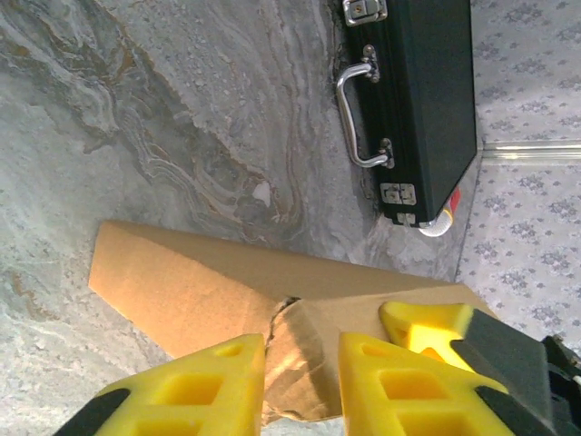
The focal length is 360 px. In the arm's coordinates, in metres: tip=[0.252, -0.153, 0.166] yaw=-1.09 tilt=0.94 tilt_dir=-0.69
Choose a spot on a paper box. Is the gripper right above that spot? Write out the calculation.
Paper box: pixel (196, 291)
Going straight down, the gripper lands at: (75, 262)
Error right in the image ≈ 0.009 m
Error up in the image ≈ 0.003 m
Image right, in the arm's axes = (cos(yaw), sin(yaw)) = (cos(-1.09), sin(-1.09)) = (0.462, -0.887)
Image up, in the arm's axes = (-sin(yaw), cos(yaw)) = (0.887, 0.462)
Move = error right × image right + error up × image up = 0.009 × (0.462, -0.887) + 0.003 × (0.887, 0.462) = (0.007, -0.007) m
New position = tip + move = (0.252, -0.153) + (0.007, -0.007) = (0.259, -0.160) m
Distance to move = √(0.007² + (-0.007)²) = 0.010 m
Lined up (within 0.02 m)? 0.010 < 0.02, so yes
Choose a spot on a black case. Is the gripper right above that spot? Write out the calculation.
Black case: pixel (416, 90)
Going straight down, the gripper lands at: (75, 262)
Error right in the image ≈ 0.287 m
Error up in the image ≈ 0.128 m
Image right, in the arm's axes = (cos(yaw), sin(yaw)) = (cos(-1.09), sin(-1.09)) = (0.462, -0.887)
Image up, in the arm's axes = (-sin(yaw), cos(yaw)) = (0.887, 0.462)
Move = error right × image right + error up × image up = 0.287 × (0.462, -0.887) + 0.128 × (0.887, 0.462) = (0.246, -0.195) m
New position = tip + move = (0.252, -0.153) + (0.246, -0.195) = (0.498, -0.348) m
Distance to move = √(0.246² + (-0.195)²) = 0.314 m
Lined up (within 0.02 m)? 0.314 ≥ 0.02, so no
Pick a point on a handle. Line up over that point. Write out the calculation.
Handle: pixel (361, 68)
Going straight down, the gripper lands at: (75, 262)
Error right in the image ≈ 0.244 m
Error up in the image ≈ 0.147 m
Image right, in the arm's axes = (cos(yaw), sin(yaw)) = (cos(-1.09), sin(-1.09)) = (0.462, -0.887)
Image up, in the arm's axes = (-sin(yaw), cos(yaw)) = (0.887, 0.462)
Move = error right × image right + error up × image up = 0.244 × (0.462, -0.887) + 0.147 × (0.887, 0.462) = (0.243, -0.149) m
New position = tip + move = (0.252, -0.153) + (0.243, -0.149) = (0.495, -0.302) m
Distance to move = √(0.243² + (-0.149)²) = 0.285 m
Lined up to begin with (within 0.02 m)? 0.285 ≥ 0.02, so no
